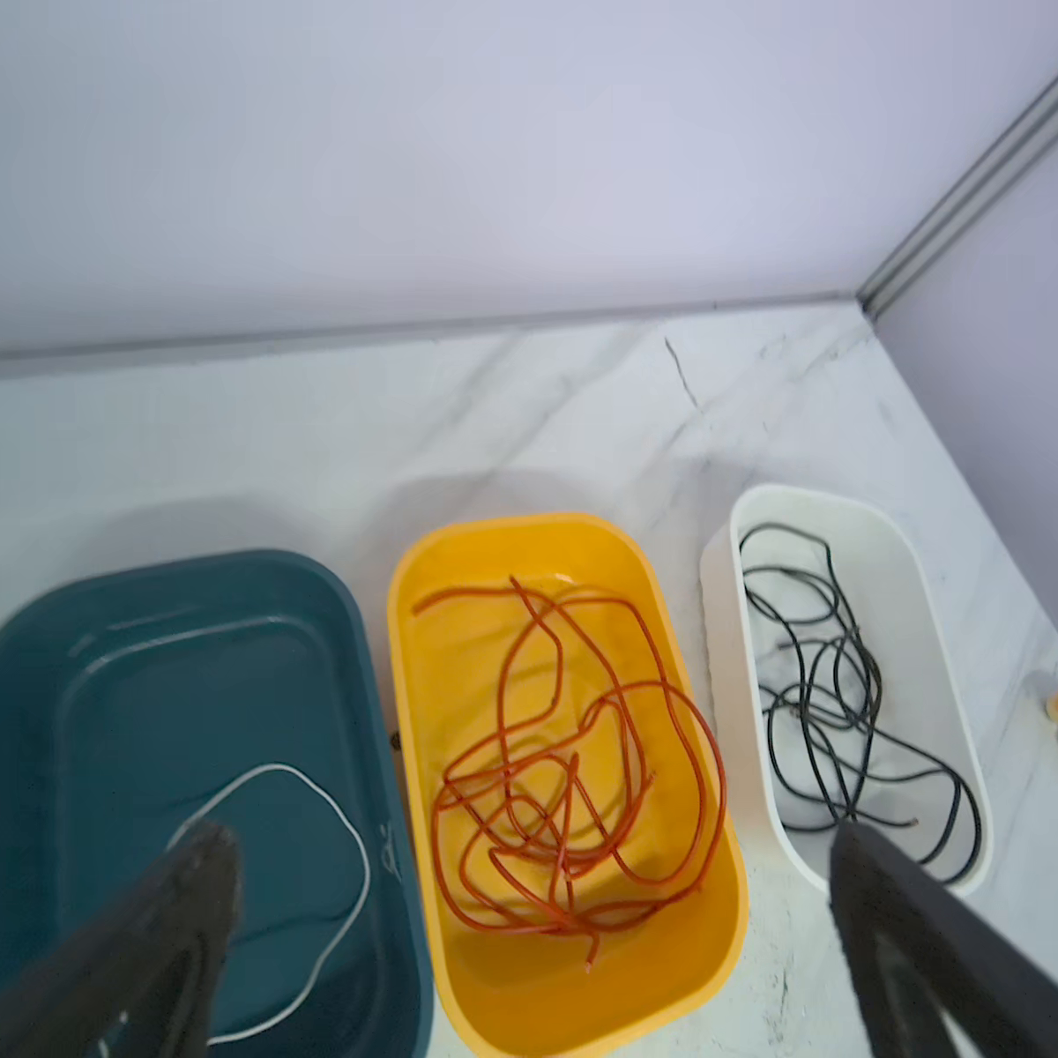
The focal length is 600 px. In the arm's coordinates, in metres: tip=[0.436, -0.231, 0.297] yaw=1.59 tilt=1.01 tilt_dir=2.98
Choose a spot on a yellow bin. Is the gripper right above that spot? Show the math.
Yellow bin: pixel (524, 1001)
Spot straight below the gripper: (410, 882)
Error right in the image ≈ 0.066 m
Error up in the image ≈ -0.049 m
Image right, in the arm's axes = (cos(yaw), sin(yaw)) = (cos(1.59), sin(1.59)) = (-0.019, 1.000)
Image up, in the arm's axes = (-sin(yaw), cos(yaw)) = (-1.000, -0.019)
Move = error right × image right + error up × image up = 0.066 × (-0.019, 1.000) + (-0.049) × (-1.000, -0.019) = (0.048, 0.067) m
New position = tip + move = (0.436, -0.231) + (0.048, 0.067) = (0.484, -0.164) m
Length of the move = √(0.048² + 0.067²) = 0.082 m
Lined up (within 0.02 m)? 0.082 ≥ 0.02, so no
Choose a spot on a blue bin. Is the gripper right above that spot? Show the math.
Blue bin: pixel (177, 674)
Spot straight below the gripper: (410, 882)
Error right in the image ≈ -0.129 m
Error up in the image ≈ 0.093 m
Image right, in the arm's axes = (cos(yaw), sin(yaw)) = (cos(1.59), sin(1.59)) = (-0.019, 1.000)
Image up, in the arm's axes = (-sin(yaw), cos(yaw)) = (-1.000, -0.019)
Move = error right × image right + error up × image up = -0.129 × (-0.019, 1.000) + 0.093 × (-1.000, -0.019) = (-0.091, -0.131) m
New position = tip + move = (0.436, -0.231) + (-0.091, -0.131) = (0.345, -0.362) m
Length of the move = √((-0.091)² + (-0.131)²) = 0.160 m
Lined up (within 0.02 m)? 0.160 ≥ 0.02, so no
